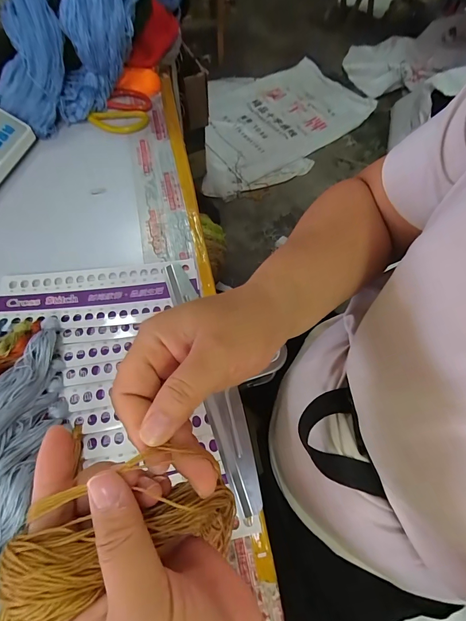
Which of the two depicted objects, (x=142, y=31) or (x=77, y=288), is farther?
(x=142, y=31)

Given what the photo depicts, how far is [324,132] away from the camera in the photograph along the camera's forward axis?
152.7 cm

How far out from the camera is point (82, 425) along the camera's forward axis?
13.50 inches

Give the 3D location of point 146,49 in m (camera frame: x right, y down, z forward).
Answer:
(-0.148, -0.442, 0.574)

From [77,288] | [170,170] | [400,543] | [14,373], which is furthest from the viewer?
[170,170]

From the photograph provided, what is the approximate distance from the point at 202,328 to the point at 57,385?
0.249 m

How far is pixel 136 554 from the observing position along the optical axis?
133 mm

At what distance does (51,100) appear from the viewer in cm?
52.0

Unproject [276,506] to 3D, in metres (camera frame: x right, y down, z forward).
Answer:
(0.060, 0.276, 0.471)

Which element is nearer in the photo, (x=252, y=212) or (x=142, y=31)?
(x=142, y=31)

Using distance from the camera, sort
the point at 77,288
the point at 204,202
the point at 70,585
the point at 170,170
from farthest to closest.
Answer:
the point at 204,202 > the point at 170,170 > the point at 77,288 > the point at 70,585

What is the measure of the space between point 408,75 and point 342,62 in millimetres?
325

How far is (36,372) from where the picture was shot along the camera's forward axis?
12.97 inches

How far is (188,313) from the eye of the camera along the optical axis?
190 millimetres

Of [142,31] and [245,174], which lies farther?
[245,174]

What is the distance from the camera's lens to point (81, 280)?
0.426m

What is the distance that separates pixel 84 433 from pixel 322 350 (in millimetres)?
262

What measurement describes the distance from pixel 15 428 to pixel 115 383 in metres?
0.212

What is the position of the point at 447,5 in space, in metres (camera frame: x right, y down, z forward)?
(1.058, -1.511, 1.736)

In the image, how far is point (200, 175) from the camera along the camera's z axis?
4.215 ft

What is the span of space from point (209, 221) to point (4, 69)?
0.474 m

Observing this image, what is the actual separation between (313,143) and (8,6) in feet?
4.037

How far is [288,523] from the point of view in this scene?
45.2cm
